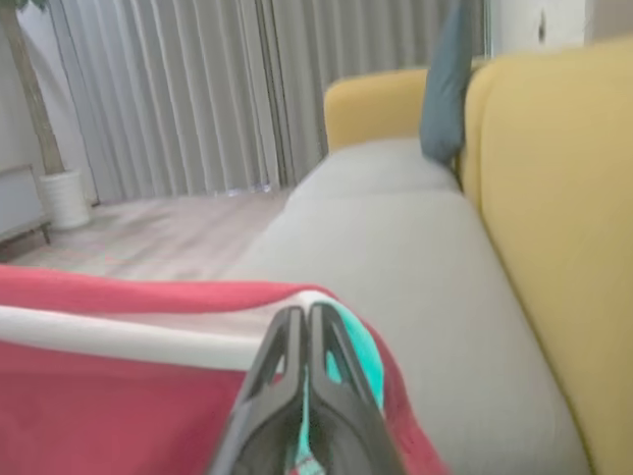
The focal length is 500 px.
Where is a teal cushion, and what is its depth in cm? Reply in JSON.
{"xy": [452, 55], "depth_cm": 158.2}
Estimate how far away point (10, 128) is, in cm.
326.0
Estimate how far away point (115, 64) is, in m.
3.744
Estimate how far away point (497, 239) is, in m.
1.042
